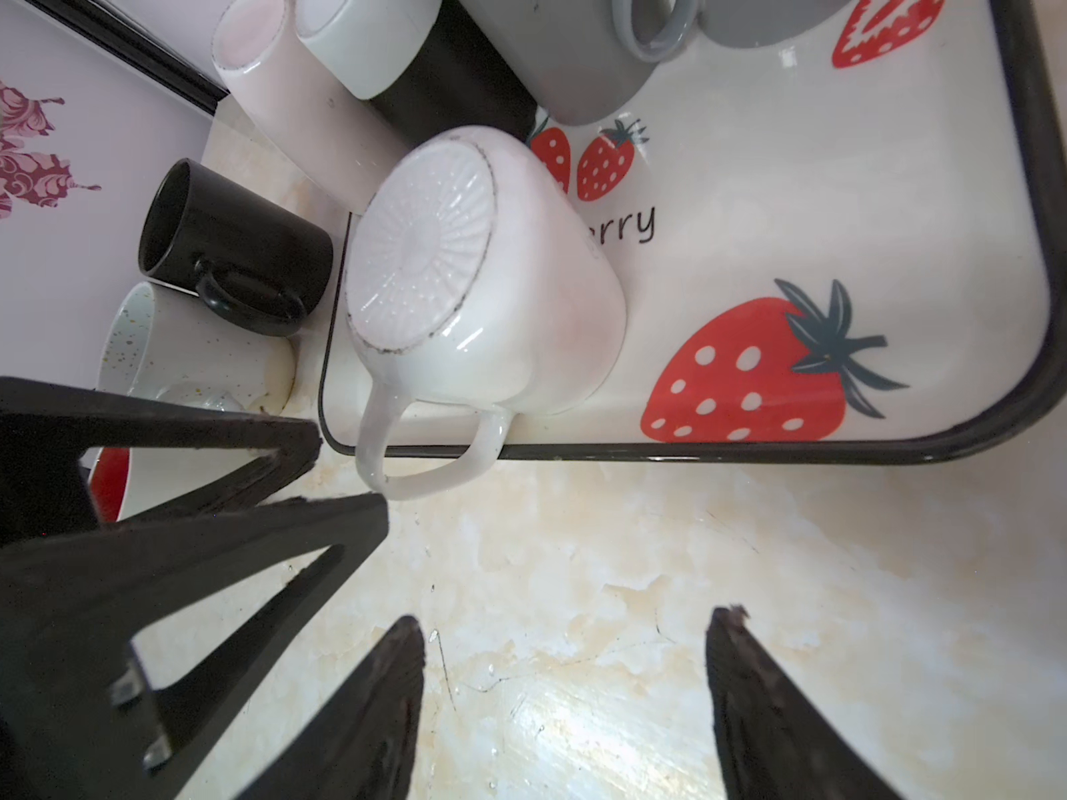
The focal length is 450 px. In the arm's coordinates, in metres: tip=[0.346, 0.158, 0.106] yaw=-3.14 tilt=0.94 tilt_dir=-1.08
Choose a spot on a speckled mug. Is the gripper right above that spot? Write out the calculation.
Speckled mug: pixel (169, 347)
Spot straight below the gripper: (688, 593)
Gap right in the image: about -0.289 m
Gap up in the image: about 0.126 m
Image right, in the arm's axes = (cos(yaw), sin(yaw)) = (cos(-3.14), sin(-3.14)) = (-1.000, -0.002)
Image up, in the arm's axes = (-sin(yaw), cos(yaw)) = (0.002, -1.000)
Move = gap right * image right + gap up * image up = -0.289 * (-1.000, -0.002) + 0.126 * (0.002, -1.000) = (0.289, -0.125) m
Goal = tip + move = (0.346, 0.158) + (0.289, -0.125) = (0.635, 0.033) m
Length of the move = sqrt(0.289^2 + (-0.125)^2) = 0.315 m
Lined up (within 0.02 m)? 0.315 >= 0.02, so no
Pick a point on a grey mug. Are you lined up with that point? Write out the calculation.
Grey mug: pixel (584, 75)
Spot straight below the gripper: (688, 593)
Gap right in the image: about -0.018 m
Gap up in the image: about 0.214 m
Image right, in the arm's axes = (cos(yaw), sin(yaw)) = (cos(-3.14), sin(-3.14)) = (-1.000, -0.002)
Image up, in the arm's axes = (-sin(yaw), cos(yaw)) = (0.002, -1.000)
Move = gap right * image right + gap up * image up = -0.018 * (-1.000, -0.002) + 0.214 * (0.002, -1.000) = (0.018, -0.214) m
Goal = tip + move = (0.346, 0.158) + (0.018, -0.214) = (0.364, -0.056) m
Length of the move = sqrt(0.018^2 + (-0.214)^2) = 0.215 m
Lined up (within 0.02 m)? 0.215 >= 0.02, so no
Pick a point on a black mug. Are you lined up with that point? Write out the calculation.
Black mug: pixel (231, 243)
Spot straight below the gripper: (688, 593)
Gap right in the image: about -0.269 m
Gap up in the image: about 0.196 m
Image right, in the arm's axes = (cos(yaw), sin(yaw)) = (cos(-3.14), sin(-3.14)) = (-1.000, -0.002)
Image up, in the arm's axes = (-sin(yaw), cos(yaw)) = (0.002, -1.000)
Move = gap right * image right + gap up * image up = -0.269 * (-1.000, -0.002) + 0.196 * (0.002, -1.000) = (0.269, -0.195) m
Goal = tip + move = (0.346, 0.158) + (0.269, -0.195) = (0.615, -0.037) m
Length of the move = sqrt(0.269^2 + (-0.195)^2) = 0.332 m
Lined up (within 0.02 m)? 0.332 >= 0.02, so no
